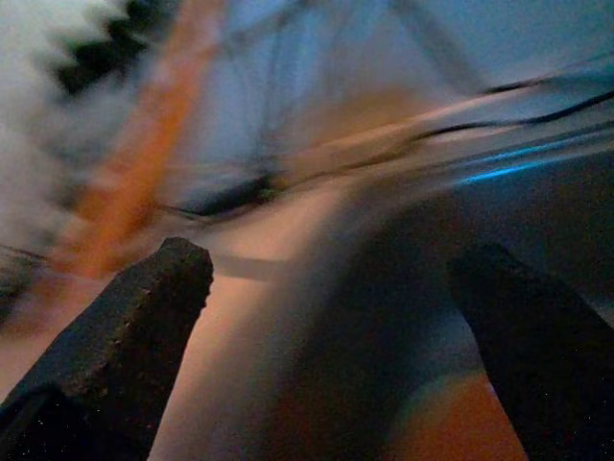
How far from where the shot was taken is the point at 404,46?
1.320ft

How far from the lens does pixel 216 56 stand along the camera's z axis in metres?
0.491

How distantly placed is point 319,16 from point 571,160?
288 mm

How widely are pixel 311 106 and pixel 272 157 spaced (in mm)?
94

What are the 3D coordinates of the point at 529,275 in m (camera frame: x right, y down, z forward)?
(0.047, 0.011, 0.080)

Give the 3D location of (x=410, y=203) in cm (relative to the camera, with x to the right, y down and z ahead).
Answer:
(10.0, -1.9, 37.0)

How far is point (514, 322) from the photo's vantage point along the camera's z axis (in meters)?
0.076

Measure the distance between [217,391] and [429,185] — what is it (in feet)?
0.874

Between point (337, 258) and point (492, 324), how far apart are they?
247 millimetres

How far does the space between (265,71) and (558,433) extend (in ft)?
1.580

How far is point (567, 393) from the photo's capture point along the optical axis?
62 millimetres

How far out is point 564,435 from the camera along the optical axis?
61 millimetres

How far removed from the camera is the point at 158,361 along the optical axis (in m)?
0.072

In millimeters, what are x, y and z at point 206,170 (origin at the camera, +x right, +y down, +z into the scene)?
(-159, -83, 601)

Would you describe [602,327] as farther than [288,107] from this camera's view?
No

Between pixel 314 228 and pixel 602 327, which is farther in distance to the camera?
pixel 314 228

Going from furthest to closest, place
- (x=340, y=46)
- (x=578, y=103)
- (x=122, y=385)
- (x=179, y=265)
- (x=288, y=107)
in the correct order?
1. (x=288, y=107)
2. (x=340, y=46)
3. (x=578, y=103)
4. (x=179, y=265)
5. (x=122, y=385)

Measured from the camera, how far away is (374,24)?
1.311ft

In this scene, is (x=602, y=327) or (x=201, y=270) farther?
(x=201, y=270)

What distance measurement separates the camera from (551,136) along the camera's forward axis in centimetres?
34.1

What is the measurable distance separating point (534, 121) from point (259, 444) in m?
0.376

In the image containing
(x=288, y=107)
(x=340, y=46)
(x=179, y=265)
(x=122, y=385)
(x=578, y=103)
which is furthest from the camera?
(x=288, y=107)

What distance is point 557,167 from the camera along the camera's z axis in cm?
31.8
